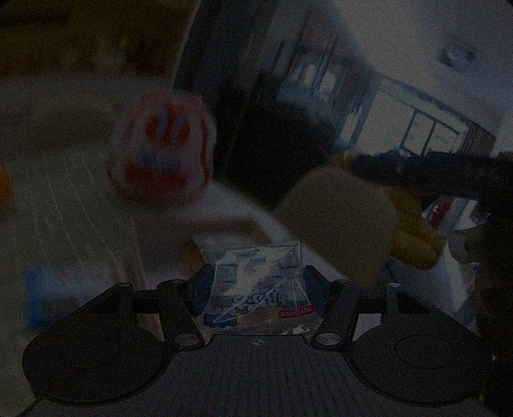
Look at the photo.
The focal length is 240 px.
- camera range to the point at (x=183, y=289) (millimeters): 99
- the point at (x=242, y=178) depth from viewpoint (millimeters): 2457
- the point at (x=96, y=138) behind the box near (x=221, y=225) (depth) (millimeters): 303
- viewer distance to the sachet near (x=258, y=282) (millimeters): 136
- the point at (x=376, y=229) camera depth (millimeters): 665
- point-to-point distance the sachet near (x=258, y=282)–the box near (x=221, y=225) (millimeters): 235
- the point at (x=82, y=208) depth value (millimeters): 348
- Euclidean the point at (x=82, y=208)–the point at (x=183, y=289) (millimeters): 377
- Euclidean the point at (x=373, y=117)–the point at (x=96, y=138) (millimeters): 4351
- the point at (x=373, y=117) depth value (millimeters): 3780
